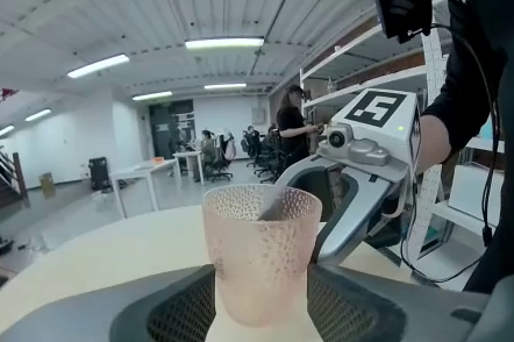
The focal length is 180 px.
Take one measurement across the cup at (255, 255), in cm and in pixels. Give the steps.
Actual size: about 6.3 cm
Opposite edges: (208, 255), (311, 255)
Apparent size = 311 - 208 = 103 px
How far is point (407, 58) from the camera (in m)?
1.299
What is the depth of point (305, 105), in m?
2.459
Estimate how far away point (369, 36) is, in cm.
109.3
